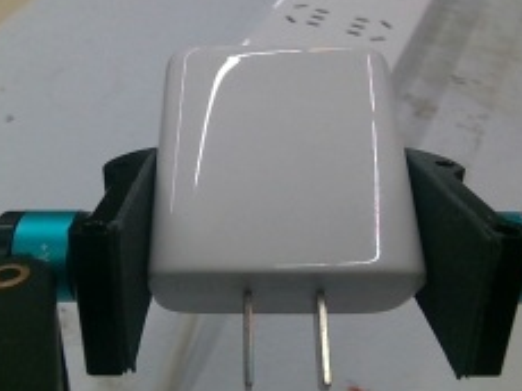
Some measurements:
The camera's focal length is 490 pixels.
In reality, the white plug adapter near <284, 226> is 4.9 cm wide.
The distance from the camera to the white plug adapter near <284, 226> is 9.2 cm.
